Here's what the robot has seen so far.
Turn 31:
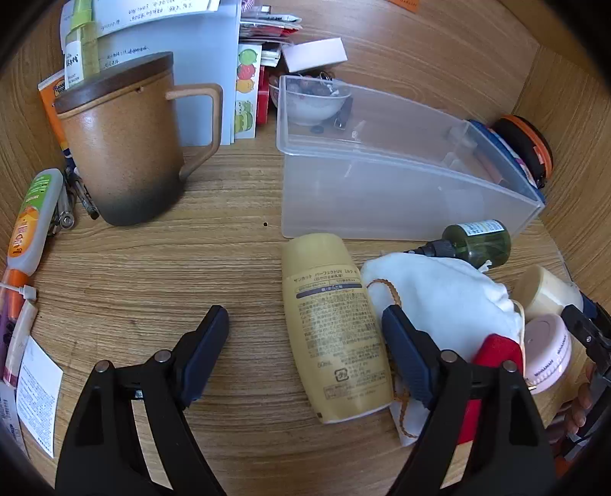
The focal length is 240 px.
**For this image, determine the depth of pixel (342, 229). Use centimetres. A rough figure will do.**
around 16 centimetres

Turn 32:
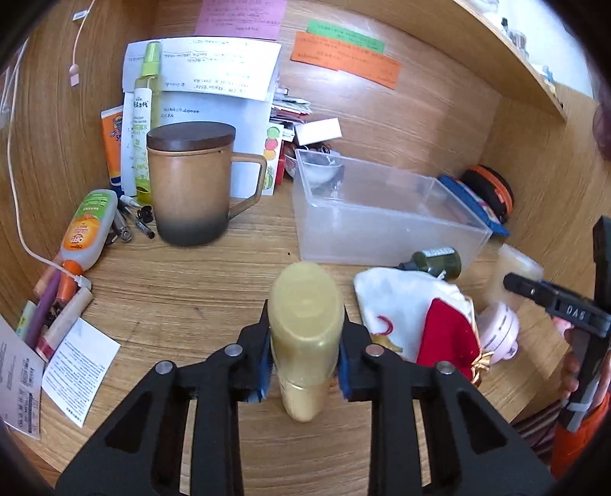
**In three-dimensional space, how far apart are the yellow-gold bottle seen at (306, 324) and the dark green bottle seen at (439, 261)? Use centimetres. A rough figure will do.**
around 22 centimetres

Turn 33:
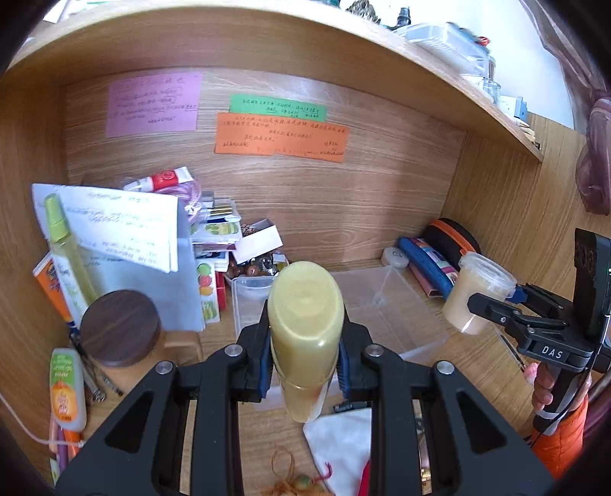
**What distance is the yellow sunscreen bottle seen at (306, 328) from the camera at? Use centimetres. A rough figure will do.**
around 6 centimetres

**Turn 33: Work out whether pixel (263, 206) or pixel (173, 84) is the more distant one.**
pixel (263, 206)

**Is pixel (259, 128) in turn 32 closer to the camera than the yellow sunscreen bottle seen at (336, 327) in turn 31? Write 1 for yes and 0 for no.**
0

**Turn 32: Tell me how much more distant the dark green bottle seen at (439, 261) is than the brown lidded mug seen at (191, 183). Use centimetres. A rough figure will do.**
around 4 centimetres

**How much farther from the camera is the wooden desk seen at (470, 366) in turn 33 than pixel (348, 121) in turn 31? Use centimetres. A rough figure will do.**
4 centimetres

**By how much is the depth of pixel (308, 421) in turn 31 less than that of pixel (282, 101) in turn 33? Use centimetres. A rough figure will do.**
20 centimetres

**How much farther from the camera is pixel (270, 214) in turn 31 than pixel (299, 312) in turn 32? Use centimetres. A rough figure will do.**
11 centimetres

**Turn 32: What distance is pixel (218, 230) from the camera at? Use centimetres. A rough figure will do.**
around 24 centimetres

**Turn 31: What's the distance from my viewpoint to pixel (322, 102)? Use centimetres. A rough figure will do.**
around 23 centimetres

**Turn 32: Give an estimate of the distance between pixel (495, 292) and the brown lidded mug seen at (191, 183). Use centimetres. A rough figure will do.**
around 32 centimetres

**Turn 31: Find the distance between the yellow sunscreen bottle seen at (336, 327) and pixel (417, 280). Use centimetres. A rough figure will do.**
around 6 centimetres

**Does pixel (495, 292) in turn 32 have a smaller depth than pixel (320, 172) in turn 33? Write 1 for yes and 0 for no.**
1

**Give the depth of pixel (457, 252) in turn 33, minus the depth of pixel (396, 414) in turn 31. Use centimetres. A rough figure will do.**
33 centimetres

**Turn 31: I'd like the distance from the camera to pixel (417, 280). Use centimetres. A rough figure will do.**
around 12 centimetres

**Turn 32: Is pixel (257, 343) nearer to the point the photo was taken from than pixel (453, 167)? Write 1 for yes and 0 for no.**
1

